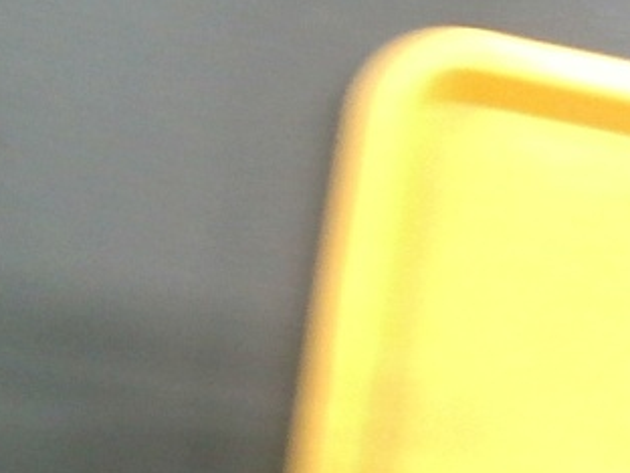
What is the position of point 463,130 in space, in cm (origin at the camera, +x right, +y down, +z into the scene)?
(5.9, -4.2, 31.1)

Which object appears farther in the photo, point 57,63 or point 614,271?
point 57,63

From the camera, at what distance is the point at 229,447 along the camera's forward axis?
1.113 ft

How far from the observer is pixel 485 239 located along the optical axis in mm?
314

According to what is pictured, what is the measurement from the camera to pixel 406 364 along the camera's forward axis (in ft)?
1.059

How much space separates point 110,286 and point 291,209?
0.082 meters

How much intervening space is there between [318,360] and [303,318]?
0.019 meters

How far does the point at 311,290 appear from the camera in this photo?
32.8 centimetres

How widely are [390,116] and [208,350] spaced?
12.6cm

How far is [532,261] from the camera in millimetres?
313

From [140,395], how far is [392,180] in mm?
143

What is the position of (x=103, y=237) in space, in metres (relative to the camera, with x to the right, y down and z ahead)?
(-0.084, 0.002, 0.337)

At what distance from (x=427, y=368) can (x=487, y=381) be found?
26 mm

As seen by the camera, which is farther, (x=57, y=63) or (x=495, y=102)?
(x=57, y=63)

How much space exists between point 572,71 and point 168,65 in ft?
0.512

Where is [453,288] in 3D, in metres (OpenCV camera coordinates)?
(0.057, 0.021, 0.318)

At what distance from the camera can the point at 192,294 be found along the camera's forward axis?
13.17 inches

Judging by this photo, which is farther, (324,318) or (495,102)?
(324,318)

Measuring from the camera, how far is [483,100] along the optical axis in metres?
0.305

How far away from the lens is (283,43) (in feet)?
1.050

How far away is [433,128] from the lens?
309mm
